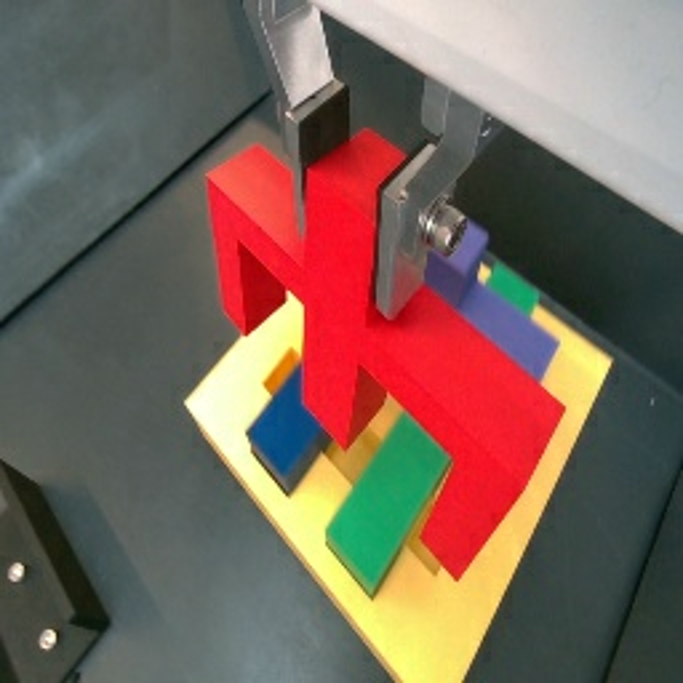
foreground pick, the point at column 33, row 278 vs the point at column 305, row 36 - the point at column 305, row 36
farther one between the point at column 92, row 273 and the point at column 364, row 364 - the point at column 92, row 273
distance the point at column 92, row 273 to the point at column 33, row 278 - 0.05 m
